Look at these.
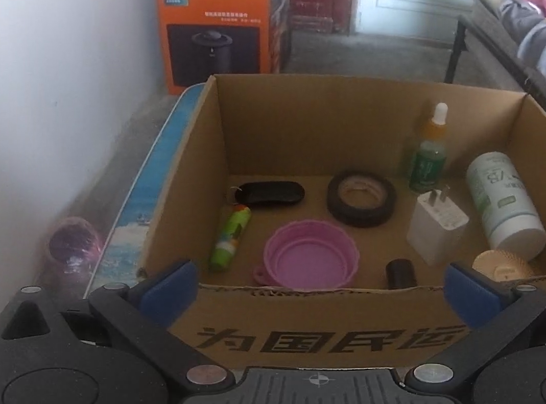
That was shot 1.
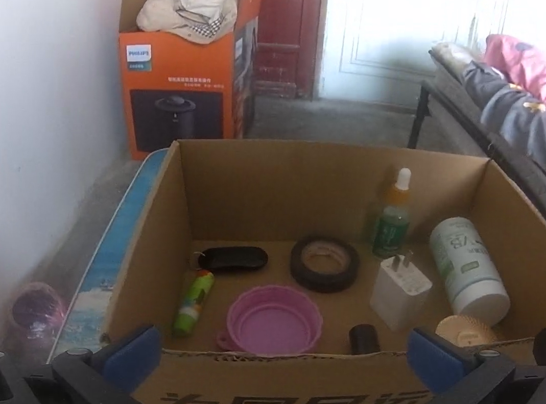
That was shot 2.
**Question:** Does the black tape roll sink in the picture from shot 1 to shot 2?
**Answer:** yes

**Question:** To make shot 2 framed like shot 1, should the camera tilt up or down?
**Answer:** down

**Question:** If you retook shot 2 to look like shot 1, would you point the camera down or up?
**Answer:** down

